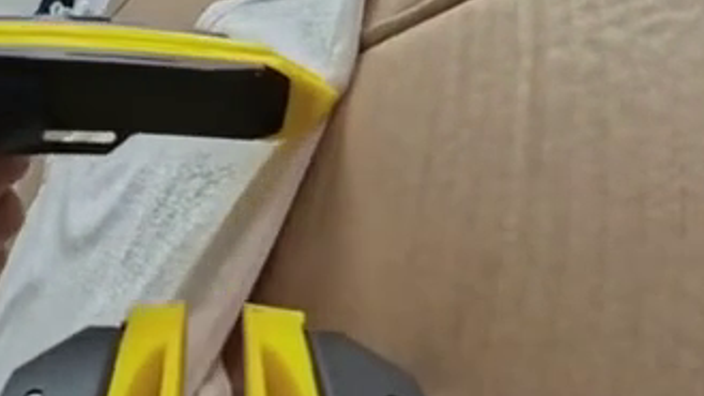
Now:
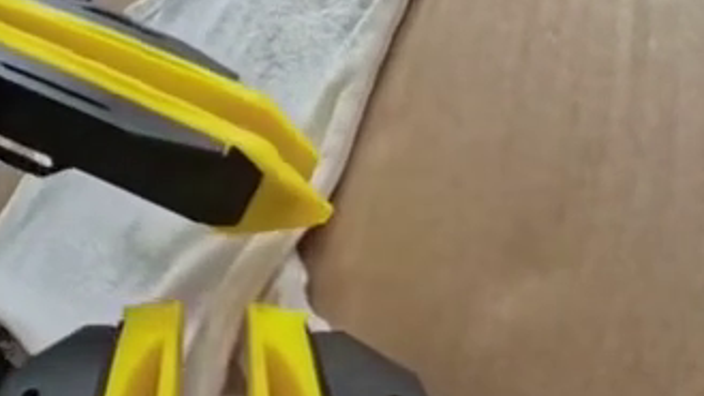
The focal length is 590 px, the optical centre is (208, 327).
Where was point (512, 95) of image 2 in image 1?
[416, 208]
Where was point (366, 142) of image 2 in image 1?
[282, 259]
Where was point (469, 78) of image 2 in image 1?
[378, 191]
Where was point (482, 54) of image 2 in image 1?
[390, 166]
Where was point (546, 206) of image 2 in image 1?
[448, 323]
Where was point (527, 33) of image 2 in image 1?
[430, 141]
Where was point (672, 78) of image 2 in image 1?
[566, 179]
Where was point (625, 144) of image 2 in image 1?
[521, 254]
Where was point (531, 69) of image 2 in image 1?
[434, 180]
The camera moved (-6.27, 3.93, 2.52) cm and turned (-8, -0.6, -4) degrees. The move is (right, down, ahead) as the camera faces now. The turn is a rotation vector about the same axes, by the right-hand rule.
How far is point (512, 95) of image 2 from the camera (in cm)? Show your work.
In image 1: (416, 208)
Lens distortion: too large to triangulate
Depth ~ 43.7 cm
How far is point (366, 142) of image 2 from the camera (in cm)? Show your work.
In image 1: (282, 259)
Lens distortion: too large to triangulate
Depth ~ 58.2 cm
